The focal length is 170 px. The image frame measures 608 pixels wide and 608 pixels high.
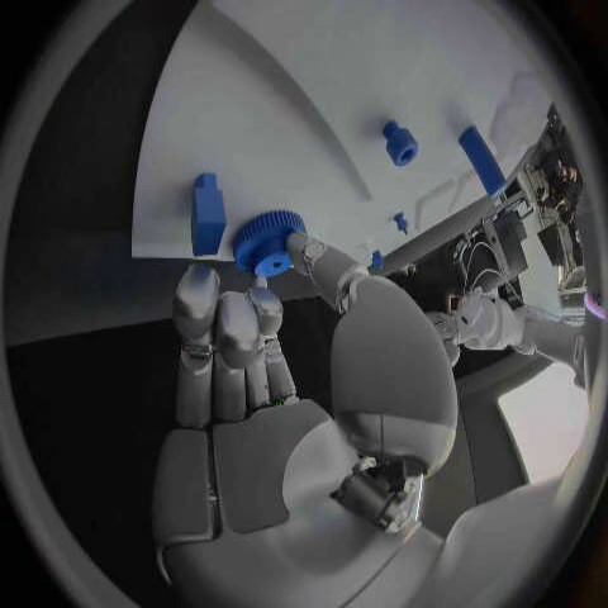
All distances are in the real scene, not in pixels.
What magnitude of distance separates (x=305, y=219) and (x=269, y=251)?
0.040m

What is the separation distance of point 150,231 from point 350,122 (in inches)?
4.45

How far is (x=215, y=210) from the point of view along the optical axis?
0.062 m

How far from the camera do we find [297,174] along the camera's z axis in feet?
0.287

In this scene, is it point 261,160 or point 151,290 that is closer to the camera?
point 261,160

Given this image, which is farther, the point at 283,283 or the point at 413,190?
the point at 283,283

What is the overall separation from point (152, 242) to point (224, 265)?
0.244 ft

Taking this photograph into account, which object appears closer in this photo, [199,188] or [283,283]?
[199,188]

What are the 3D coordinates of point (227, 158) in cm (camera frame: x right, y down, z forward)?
(-3.3, -5.3, 6.3)

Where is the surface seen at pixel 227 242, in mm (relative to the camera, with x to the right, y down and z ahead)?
(-54, -37, 119)

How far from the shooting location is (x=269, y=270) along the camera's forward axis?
0.135 m

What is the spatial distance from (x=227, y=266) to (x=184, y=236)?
6.5cm

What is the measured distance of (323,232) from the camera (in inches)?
6.39

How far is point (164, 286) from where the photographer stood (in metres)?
0.135

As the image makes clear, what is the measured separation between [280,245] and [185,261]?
0.081 m

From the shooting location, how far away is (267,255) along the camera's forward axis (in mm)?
117

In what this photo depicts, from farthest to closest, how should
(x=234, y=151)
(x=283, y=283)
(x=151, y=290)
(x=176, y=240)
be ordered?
(x=283, y=283)
(x=151, y=290)
(x=176, y=240)
(x=234, y=151)

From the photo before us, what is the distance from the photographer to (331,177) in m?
0.098

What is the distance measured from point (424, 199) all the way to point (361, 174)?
0.433 ft

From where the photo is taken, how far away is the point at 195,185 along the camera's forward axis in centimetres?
6.7

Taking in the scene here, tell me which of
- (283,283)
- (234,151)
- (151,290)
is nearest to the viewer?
(234,151)

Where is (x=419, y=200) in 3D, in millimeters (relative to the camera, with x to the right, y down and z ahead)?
(142, -97, 157)

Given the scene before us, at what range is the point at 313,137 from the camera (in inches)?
2.70
